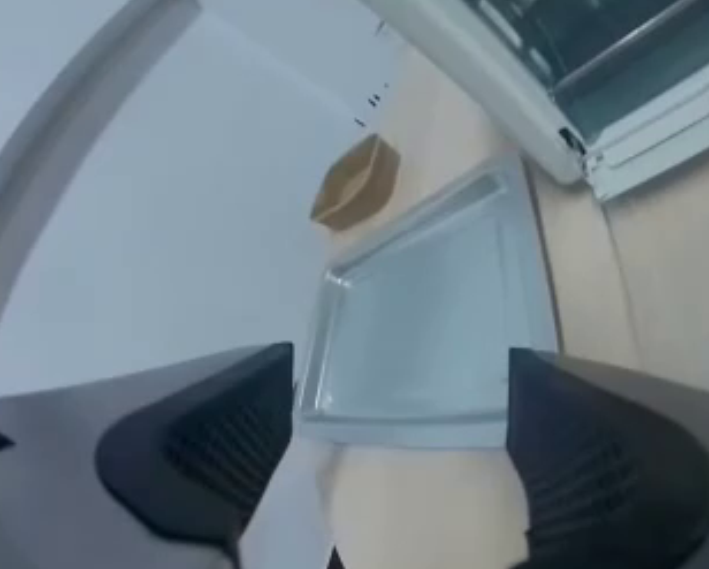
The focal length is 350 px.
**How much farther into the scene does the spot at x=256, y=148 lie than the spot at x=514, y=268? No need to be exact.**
Roughly 0.90 m

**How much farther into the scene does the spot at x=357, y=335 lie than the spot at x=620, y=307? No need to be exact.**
Roughly 0.23 m

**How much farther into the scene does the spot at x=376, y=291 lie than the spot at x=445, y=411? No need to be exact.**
Roughly 0.13 m

